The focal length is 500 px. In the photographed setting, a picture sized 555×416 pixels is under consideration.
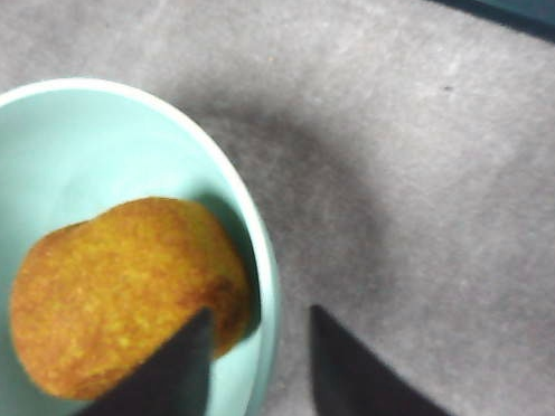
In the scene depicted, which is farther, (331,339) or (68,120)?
(68,120)

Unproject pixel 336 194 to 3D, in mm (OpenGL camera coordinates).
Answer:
(19, 5, -164)

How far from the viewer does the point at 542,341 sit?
0.143 metres

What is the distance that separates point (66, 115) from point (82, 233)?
3.3 cm

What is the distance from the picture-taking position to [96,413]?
7.6 centimetres

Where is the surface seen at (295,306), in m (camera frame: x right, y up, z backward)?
(0.006, -0.032, -0.162)

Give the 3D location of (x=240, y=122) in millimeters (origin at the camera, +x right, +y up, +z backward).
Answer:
(-13, 30, -176)

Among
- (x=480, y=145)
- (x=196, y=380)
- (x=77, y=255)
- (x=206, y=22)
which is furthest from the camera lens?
(x=206, y=22)

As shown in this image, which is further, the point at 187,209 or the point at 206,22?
the point at 206,22

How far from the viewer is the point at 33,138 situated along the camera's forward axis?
14.6 cm

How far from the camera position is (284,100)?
0.173m

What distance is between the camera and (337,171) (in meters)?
0.165

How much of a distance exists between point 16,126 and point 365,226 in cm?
10.7

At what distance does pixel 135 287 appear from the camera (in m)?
0.127

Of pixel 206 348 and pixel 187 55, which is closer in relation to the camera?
pixel 206 348

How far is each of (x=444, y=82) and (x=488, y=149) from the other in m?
0.025

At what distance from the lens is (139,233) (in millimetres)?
132

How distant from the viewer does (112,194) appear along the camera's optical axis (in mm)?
171

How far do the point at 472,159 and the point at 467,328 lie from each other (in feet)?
0.164

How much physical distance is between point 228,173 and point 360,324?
0.070 metres

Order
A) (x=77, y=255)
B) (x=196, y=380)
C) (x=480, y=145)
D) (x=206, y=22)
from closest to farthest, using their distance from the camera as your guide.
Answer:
(x=196, y=380)
(x=77, y=255)
(x=480, y=145)
(x=206, y=22)

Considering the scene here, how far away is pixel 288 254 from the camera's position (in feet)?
0.542
